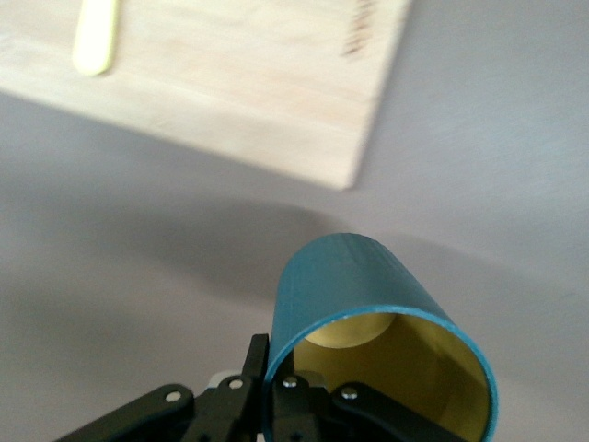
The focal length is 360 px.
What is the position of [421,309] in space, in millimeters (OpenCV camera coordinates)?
(41, 29, 116)

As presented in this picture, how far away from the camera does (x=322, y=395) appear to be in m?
0.117

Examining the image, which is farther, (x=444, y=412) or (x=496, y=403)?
(x=444, y=412)

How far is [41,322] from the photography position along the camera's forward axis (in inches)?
12.87

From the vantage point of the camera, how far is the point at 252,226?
0.283m

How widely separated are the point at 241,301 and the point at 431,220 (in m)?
0.165

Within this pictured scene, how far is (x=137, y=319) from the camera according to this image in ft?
1.033

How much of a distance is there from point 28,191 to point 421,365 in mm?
326

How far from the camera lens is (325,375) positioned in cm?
19.6

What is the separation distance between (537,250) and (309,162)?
18.0 cm

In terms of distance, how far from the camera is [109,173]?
0.284 meters

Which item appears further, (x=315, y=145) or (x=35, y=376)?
(x=35, y=376)

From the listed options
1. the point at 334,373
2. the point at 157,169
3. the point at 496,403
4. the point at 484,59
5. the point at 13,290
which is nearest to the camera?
the point at 496,403

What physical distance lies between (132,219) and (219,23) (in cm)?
16.4

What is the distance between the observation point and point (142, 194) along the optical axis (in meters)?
0.285

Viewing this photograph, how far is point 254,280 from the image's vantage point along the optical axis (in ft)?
0.963

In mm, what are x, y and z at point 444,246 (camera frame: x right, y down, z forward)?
(111, 18, 269)

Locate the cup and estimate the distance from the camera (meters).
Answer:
(376, 342), 0.209 meters
